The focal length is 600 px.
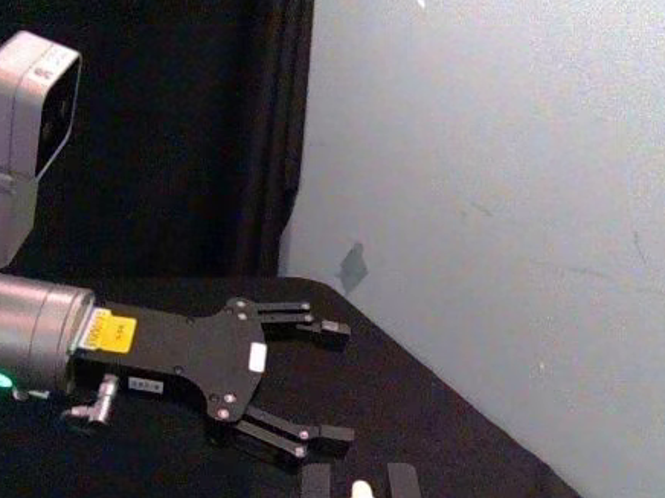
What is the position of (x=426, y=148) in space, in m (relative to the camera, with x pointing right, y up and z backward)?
(0.103, 0.110, -0.669)

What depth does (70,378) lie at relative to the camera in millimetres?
305

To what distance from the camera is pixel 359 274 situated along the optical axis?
797 millimetres

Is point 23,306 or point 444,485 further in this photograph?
point 444,485

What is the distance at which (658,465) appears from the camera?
1.380ft

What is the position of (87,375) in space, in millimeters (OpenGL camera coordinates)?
(-126, -65, -305)

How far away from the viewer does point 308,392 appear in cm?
56.6

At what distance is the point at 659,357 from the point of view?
0.423 metres

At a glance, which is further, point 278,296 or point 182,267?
point 182,267

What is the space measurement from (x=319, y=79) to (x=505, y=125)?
0.402 metres

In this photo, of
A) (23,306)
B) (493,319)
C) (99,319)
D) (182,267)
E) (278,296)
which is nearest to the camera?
(23,306)

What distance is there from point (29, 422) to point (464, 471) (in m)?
0.344

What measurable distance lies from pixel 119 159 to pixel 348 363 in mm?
481

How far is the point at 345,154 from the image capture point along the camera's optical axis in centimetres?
82.9

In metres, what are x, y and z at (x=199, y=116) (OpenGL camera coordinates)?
(-0.201, 0.199, -0.921)

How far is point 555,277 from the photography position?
1.668 feet

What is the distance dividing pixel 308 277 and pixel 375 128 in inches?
10.81

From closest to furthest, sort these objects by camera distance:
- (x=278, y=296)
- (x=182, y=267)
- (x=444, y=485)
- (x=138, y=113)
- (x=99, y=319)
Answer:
(x=99, y=319) → (x=444, y=485) → (x=278, y=296) → (x=138, y=113) → (x=182, y=267)

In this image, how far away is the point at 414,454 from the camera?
490 millimetres

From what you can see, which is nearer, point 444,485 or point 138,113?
point 444,485

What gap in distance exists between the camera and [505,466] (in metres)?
0.490

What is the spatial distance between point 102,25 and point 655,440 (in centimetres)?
80.7

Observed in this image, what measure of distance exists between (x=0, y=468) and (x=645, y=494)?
0.459 meters
